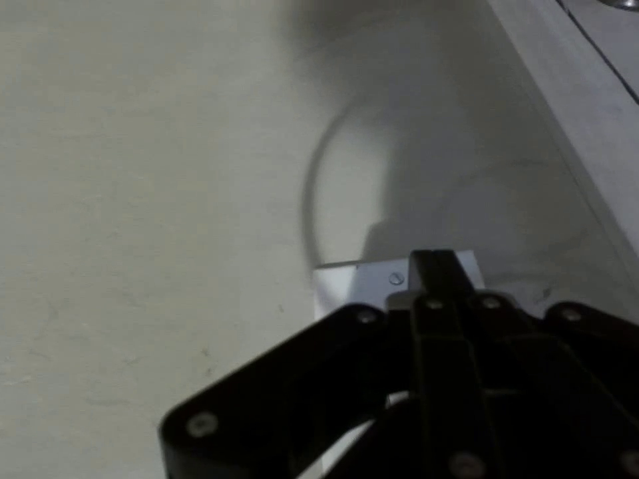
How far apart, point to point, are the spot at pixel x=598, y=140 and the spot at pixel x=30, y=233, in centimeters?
About 32.5 centimeters.
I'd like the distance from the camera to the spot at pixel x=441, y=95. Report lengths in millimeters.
It's roughly 324 millimeters from the lens.
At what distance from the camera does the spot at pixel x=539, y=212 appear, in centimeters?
Roughly 24.8 centimeters from the viewpoint.
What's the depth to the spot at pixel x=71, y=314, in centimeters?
It's about 24.4 centimeters away.
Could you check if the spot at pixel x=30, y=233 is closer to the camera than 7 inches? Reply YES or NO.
NO
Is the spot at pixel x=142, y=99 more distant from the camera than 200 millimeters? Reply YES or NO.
YES
